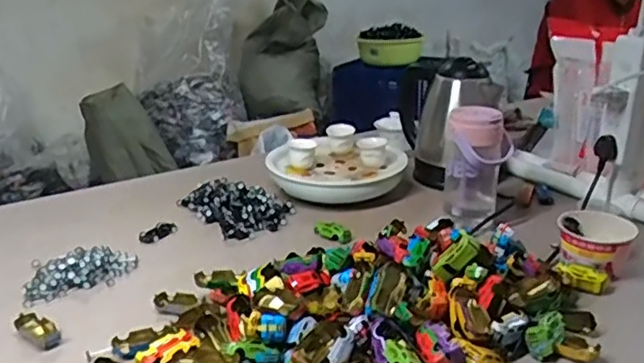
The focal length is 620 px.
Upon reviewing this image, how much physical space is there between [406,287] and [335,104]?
2.01 metres

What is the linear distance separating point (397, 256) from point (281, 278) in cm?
14.5

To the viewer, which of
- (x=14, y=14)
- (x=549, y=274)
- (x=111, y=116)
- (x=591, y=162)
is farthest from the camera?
(x=14, y=14)

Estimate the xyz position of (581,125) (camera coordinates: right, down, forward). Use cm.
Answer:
(43.8, -9.4, 105.2)

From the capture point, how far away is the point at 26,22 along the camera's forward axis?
2415mm

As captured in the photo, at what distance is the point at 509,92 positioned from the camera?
9.180ft

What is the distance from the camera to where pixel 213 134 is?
2515 mm

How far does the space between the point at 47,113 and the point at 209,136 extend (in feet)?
2.22

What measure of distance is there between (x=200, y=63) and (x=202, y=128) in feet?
0.87

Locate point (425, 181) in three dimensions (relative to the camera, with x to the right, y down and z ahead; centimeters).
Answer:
(19.2, -0.1, 114.9)

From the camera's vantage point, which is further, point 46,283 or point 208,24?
point 208,24

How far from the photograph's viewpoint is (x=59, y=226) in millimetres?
1028

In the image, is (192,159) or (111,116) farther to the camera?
(192,159)

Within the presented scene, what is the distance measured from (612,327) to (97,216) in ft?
2.63

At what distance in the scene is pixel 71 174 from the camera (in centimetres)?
228.0

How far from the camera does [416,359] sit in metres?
0.61

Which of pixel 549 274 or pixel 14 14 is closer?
pixel 549 274

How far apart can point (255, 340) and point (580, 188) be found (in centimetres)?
64.5

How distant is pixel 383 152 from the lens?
1.11m

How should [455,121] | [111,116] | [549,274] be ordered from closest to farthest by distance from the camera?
[549,274], [455,121], [111,116]

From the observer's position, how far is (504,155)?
0.94 metres

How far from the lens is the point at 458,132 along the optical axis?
0.92 m

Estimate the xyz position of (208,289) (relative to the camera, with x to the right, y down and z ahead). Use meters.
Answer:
(-0.143, 0.136, 0.786)
